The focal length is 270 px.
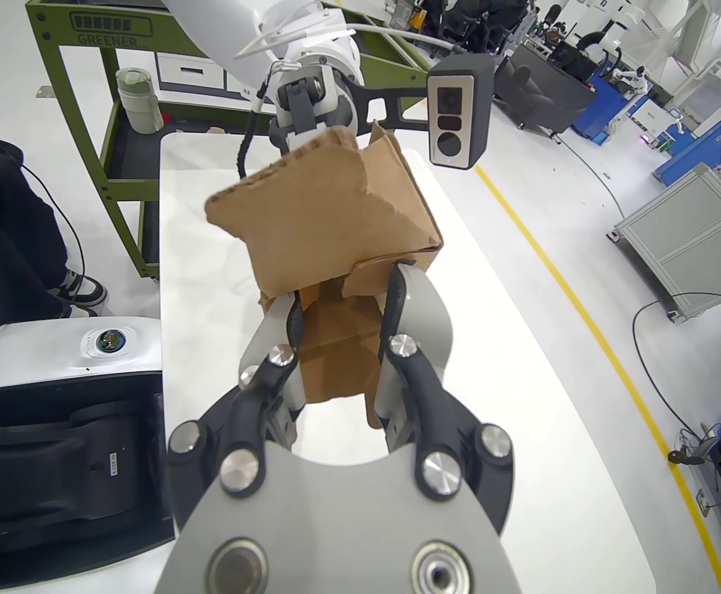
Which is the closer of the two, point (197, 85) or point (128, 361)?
point (128, 361)

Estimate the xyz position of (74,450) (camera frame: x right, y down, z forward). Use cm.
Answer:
(-50.3, 30.5, 46.0)

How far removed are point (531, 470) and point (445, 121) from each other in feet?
1.546

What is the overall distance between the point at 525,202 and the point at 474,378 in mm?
2514

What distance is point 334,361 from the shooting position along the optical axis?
0.128 metres

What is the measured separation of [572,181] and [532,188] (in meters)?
1.031

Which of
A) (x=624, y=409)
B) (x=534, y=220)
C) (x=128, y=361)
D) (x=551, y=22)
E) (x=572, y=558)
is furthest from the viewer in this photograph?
(x=551, y=22)

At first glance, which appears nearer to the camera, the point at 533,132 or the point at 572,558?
the point at 572,558

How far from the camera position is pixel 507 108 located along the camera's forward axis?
11.479 ft

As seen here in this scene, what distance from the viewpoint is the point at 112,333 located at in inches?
19.57

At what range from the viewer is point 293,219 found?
0.092 metres

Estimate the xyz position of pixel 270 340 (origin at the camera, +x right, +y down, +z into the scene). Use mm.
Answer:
(-27, 19, 94)

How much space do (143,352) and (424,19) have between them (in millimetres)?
4980

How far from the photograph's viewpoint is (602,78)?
11.064 feet

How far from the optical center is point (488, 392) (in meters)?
0.410

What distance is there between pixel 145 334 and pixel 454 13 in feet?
15.649

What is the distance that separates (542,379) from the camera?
45.2 cm

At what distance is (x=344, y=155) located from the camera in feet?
0.257

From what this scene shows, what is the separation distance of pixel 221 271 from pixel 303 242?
1.101 feet

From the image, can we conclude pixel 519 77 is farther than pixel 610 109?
No

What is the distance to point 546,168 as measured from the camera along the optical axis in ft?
9.573

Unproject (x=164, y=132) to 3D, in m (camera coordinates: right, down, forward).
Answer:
(-0.488, -0.416, 0.698)

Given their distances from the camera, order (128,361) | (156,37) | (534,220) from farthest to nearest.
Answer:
(534,220)
(128,361)
(156,37)
